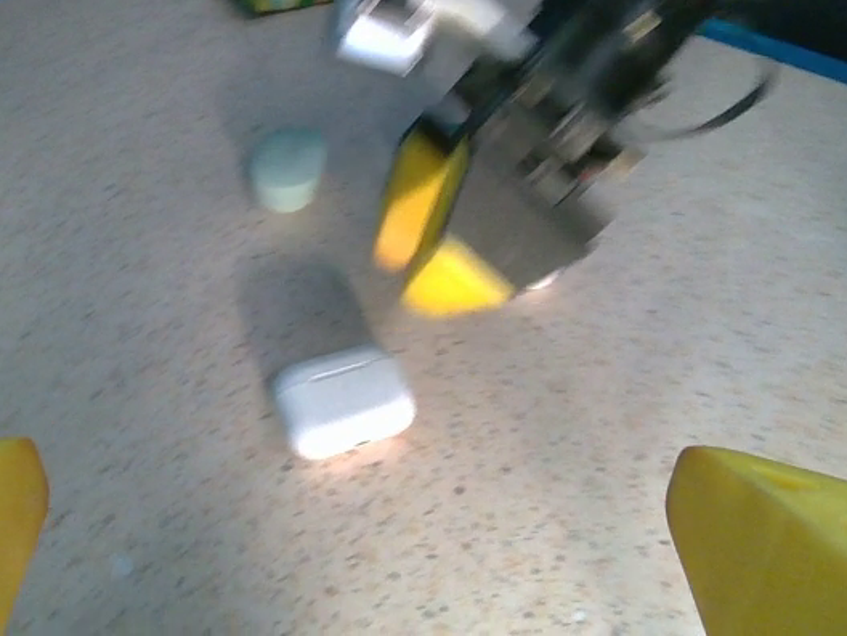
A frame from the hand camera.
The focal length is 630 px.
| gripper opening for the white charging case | 56 millimetres |
